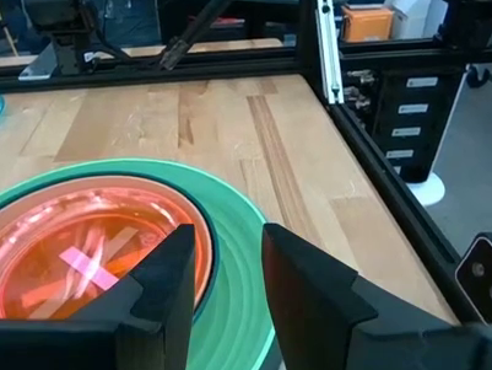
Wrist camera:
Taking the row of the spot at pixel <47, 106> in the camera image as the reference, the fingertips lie below it.
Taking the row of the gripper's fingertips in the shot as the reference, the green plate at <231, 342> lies below it.
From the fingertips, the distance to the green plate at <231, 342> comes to 5.7 in.
